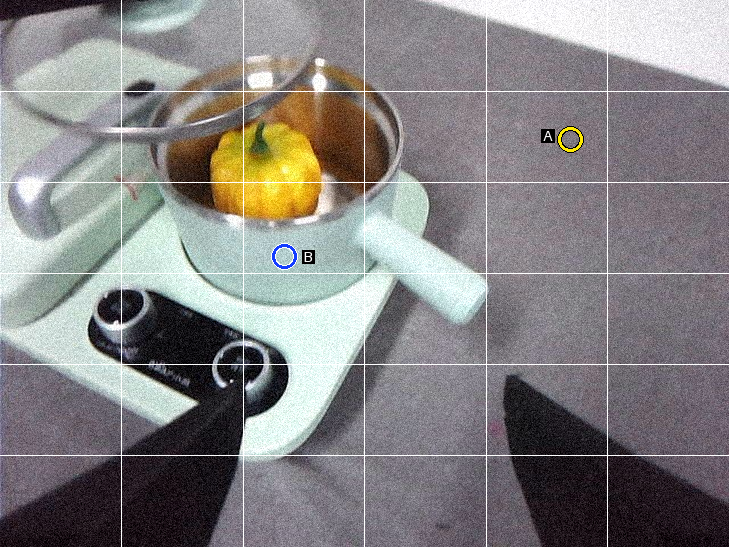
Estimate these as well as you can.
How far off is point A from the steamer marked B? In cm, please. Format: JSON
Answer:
{"value_cm": 38.6}
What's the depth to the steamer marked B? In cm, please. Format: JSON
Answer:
{"value_cm": 30.1}
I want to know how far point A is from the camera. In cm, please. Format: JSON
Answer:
{"value_cm": 55.1}
